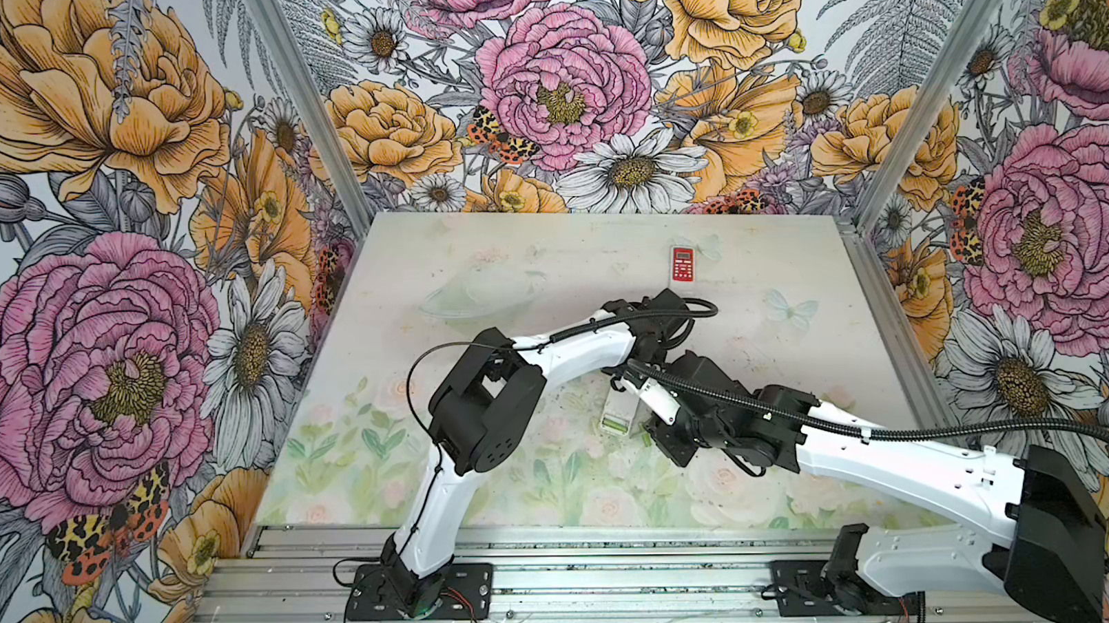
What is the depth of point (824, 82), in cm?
100.9
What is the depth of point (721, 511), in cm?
83.3
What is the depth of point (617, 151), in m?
1.127
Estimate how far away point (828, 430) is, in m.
0.514
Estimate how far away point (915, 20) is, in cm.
92.3
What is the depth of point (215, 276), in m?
0.783
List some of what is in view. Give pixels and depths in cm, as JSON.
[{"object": "red white remote control", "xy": [682, 257], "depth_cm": 115.3}]
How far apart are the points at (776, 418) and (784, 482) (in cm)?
37.2
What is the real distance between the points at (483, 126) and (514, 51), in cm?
18.1
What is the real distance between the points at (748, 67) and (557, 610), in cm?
96.4
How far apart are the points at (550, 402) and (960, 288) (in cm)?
77.9
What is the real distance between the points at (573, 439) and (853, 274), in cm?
71.3
